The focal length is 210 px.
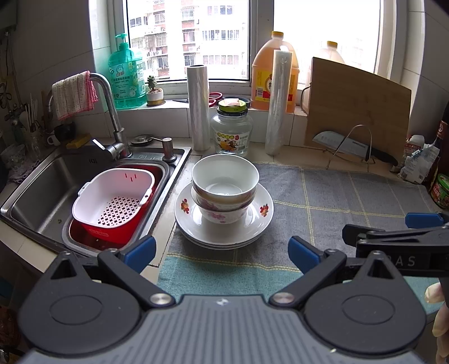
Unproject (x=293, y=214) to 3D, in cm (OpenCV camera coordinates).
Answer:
(15.0, 5.7, 42.0)

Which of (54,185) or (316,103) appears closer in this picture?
(316,103)

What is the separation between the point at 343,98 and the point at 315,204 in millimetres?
305

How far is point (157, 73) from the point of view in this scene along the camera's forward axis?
0.694 meters

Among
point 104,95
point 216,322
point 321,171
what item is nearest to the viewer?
point 216,322

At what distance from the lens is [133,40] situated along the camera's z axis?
0.601m

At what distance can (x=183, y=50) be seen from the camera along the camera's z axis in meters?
0.634

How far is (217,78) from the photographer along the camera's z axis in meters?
0.677

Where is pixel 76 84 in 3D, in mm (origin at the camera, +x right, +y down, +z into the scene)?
(-385, -272, 400)

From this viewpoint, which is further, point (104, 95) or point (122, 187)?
point (104, 95)

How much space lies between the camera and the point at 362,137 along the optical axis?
48.7 centimetres

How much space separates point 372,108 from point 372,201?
0.267 m

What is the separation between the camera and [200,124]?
0.568 metres

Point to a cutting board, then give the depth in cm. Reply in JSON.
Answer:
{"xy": [356, 106], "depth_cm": 46.3}

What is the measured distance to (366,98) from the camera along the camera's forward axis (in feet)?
1.465

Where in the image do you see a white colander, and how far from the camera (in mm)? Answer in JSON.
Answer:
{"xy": [112, 199], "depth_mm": 549}

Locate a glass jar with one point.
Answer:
(231,131)

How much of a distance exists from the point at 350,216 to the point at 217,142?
390 millimetres

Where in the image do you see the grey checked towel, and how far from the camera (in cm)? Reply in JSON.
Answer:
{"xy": [336, 201], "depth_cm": 44.5}

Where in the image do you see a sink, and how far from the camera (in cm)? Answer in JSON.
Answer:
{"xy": [42, 190], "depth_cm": 59.3}

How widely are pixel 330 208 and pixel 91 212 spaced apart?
0.597 meters

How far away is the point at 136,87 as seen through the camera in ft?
2.040
